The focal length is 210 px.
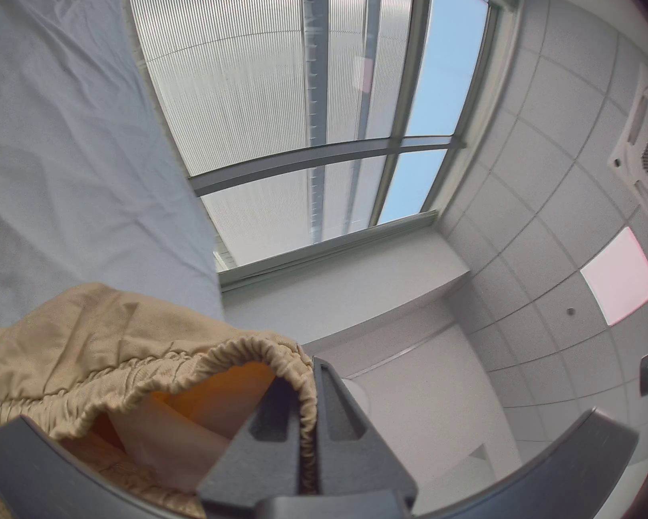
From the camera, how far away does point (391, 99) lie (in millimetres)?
1288

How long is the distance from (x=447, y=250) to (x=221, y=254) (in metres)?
2.66

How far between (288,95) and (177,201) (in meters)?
0.89

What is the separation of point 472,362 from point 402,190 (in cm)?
256.8

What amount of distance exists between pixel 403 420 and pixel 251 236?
2683 mm

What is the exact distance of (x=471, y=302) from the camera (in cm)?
244.0

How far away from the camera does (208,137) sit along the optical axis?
3.347 ft

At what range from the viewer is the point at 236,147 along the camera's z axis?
116.5cm

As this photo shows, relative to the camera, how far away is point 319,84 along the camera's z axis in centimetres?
103.2

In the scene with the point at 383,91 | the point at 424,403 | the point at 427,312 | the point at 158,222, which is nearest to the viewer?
the point at 158,222

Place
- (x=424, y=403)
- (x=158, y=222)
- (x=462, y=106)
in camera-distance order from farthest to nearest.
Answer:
1. (x=424, y=403)
2. (x=462, y=106)
3. (x=158, y=222)

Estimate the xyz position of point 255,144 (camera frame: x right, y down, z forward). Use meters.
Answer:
(-0.447, -0.764, 1.212)

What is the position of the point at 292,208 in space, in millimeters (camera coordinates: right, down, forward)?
(-257, -424, 1672)

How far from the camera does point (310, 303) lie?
1.98m

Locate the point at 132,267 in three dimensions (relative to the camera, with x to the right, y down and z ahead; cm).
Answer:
(-48.7, 2.5, 39.9)

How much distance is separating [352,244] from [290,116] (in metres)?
1.41

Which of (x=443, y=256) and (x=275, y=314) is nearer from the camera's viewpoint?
(x=275, y=314)

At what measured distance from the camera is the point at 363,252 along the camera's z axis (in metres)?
2.35

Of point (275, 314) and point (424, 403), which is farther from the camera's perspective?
point (424, 403)

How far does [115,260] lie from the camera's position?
334mm

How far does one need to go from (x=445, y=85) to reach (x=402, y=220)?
1.50m

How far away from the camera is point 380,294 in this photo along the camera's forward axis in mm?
2118

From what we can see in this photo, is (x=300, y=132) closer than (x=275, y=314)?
Yes
